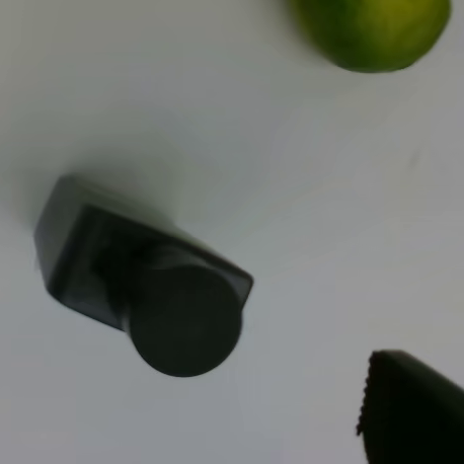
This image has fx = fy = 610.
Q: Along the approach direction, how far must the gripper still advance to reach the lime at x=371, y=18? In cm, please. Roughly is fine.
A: roughly 16 cm
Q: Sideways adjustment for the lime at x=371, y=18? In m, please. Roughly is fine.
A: 0.09 m to the right
